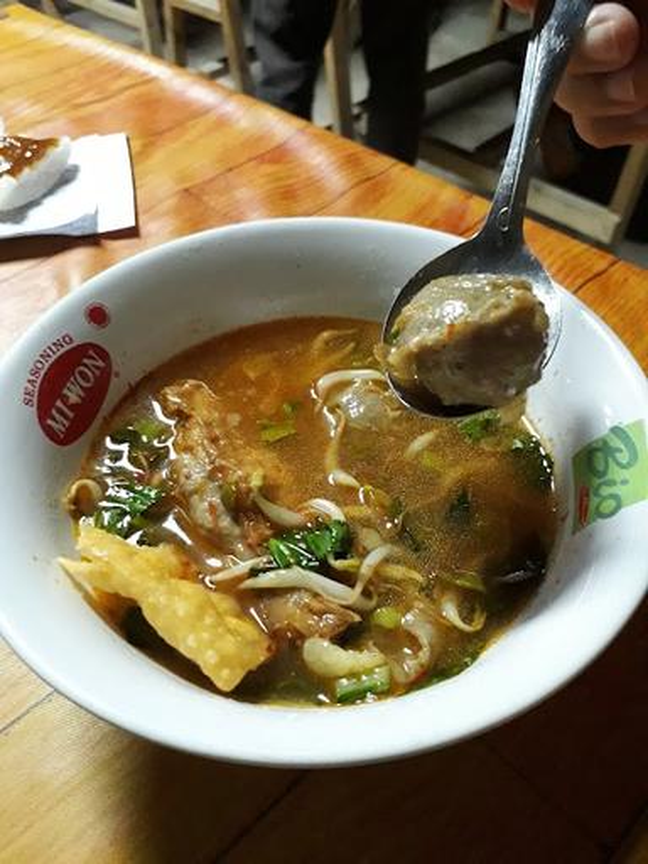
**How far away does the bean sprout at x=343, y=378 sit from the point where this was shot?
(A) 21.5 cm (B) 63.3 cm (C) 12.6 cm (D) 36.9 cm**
D

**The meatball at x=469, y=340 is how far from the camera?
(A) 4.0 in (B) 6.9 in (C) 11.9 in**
C

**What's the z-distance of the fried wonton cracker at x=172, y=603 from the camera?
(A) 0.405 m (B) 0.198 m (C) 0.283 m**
C

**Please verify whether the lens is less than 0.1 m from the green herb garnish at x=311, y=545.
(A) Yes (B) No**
B

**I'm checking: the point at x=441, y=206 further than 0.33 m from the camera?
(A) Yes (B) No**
A

